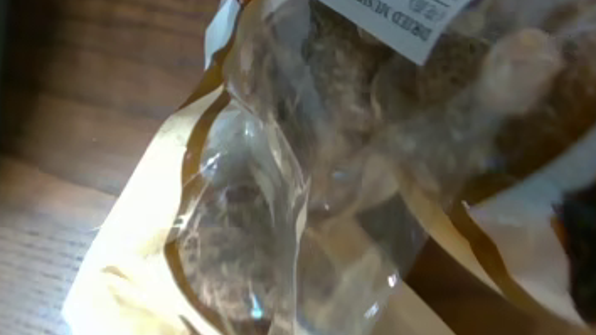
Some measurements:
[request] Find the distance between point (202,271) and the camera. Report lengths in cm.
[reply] 14.9 cm
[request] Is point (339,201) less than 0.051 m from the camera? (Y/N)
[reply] N
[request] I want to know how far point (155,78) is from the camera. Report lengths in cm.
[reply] 18.7 cm
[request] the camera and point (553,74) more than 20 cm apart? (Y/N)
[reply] N
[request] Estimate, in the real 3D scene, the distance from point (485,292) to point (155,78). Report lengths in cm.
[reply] 13.0 cm
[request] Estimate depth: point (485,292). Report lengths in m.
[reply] 0.179 m
